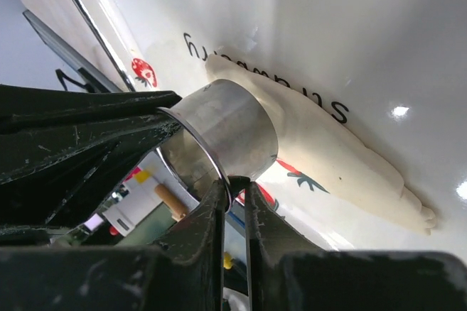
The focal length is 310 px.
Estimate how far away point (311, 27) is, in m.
0.104
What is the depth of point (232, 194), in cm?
13.0
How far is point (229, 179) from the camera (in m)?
0.131
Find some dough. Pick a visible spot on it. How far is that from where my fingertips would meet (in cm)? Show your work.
Where the fingertips would meet: at (237, 186), depth ~ 14.9 cm
Dough: at (321, 148), depth ~ 14.1 cm
Forward = object depth - fingertip depth = 14.1 - 14.9 = -0.8 cm
Right of the fingertips ~ 3.9 cm
Down from the fingertips ~ -1.8 cm
Distance = sqrt(forward**2 + right**2 + down**2) = sqrt((-0.8)**2 + 3.9**2 + (-1.8)**2) = 4.4 cm
